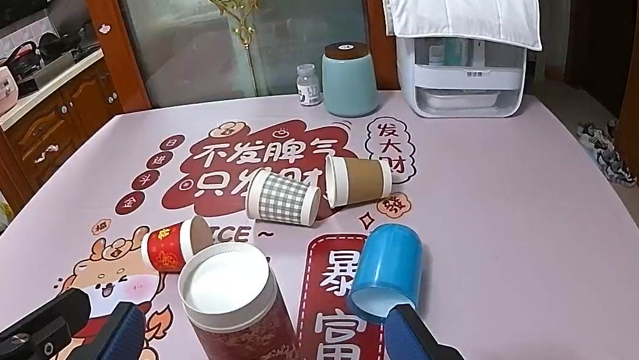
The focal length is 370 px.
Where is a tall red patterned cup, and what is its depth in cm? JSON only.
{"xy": [233, 300], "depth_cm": 22.7}
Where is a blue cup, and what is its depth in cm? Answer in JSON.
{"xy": [391, 262], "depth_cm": 36.1}
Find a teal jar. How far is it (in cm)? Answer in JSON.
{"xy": [350, 95], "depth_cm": 69.7}
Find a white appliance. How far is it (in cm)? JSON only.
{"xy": [465, 26], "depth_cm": 51.5}
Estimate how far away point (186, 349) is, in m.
0.39
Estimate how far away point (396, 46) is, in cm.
69.3
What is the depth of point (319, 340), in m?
0.38
